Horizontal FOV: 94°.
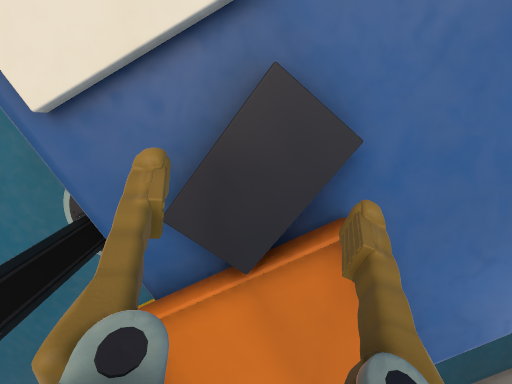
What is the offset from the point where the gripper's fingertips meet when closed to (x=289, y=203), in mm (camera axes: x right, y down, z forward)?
(24, 7, 59)

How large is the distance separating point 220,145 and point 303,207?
0.273 ft

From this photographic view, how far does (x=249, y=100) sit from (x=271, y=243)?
0.382 feet

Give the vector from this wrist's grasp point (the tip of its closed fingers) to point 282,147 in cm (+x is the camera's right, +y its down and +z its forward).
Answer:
(1.7, -3.6, 4.6)

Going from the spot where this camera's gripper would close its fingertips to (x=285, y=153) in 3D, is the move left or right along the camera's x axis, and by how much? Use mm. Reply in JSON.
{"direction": "right", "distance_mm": 20}

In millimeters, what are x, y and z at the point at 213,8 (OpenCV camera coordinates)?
(-31, -133, 173)

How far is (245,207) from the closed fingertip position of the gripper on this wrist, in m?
0.061

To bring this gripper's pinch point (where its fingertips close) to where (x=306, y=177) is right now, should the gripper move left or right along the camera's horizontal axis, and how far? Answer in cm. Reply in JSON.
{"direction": "right", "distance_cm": 3.7}

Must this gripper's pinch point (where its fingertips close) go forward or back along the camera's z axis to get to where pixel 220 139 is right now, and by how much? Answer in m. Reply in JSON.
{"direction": "forward", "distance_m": 0.042}

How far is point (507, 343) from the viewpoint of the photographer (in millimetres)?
1396

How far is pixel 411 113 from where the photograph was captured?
208 millimetres

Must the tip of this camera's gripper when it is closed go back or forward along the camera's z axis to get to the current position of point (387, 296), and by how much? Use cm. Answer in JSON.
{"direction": "back", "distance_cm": 5.3}

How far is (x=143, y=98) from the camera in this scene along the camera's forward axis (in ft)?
0.639

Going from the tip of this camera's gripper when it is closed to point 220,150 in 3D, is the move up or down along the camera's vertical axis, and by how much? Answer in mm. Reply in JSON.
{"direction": "up", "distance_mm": 34}

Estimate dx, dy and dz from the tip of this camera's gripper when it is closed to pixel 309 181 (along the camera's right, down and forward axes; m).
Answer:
(0.040, -0.011, 0.055)

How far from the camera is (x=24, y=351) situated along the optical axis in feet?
4.107

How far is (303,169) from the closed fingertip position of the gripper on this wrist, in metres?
0.065

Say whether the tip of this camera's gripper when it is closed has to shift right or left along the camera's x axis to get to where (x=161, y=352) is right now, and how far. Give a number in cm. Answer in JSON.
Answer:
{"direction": "left", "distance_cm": 2.3}

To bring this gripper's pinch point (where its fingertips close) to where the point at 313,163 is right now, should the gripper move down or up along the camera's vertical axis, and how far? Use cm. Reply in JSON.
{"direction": "up", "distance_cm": 2.5}

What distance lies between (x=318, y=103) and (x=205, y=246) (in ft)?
0.475
